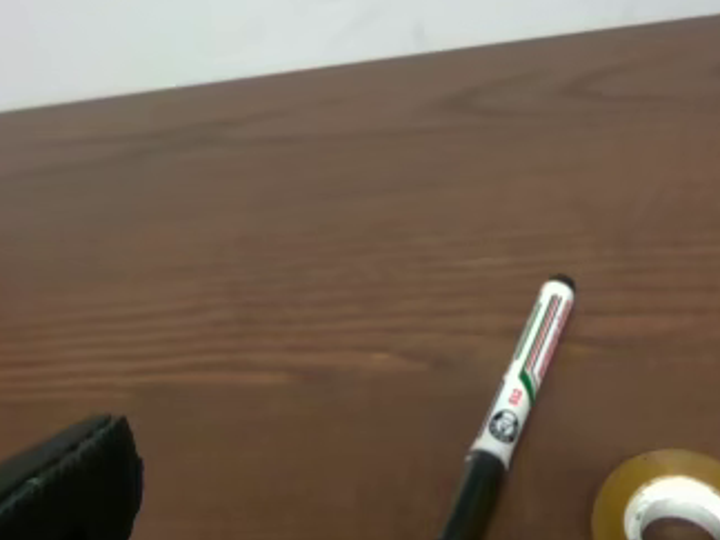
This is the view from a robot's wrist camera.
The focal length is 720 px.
Q1. do i go right to grab the black-capped white marker near [492, 450]?
A1. Yep

Q2. Relative to the claw's center line in the wrist camera, how far up or down is the tape roll near [670, 483]? Round it. Use a full sentence.
A2. The TCP, moving up or down in the tool frame to center on the tape roll near [670, 483], needs to go 11 centimeters down.

Q3. Moving forward 20 centimeters along where it's aimed, does the hand stay short of the black-capped white marker near [492, 450]?
A3. Nope

Q4. Looking at this frame, should the TCP go left to align with the tape roll near [670, 483]?
A4. Nope

Q5. how much further forward from fingertips to the tape roll near [670, 483]
Round it. Use a full sentence.
A5. The remaining forward travel before the fingers are even with the tape roll near [670, 483] is 10 centimeters.

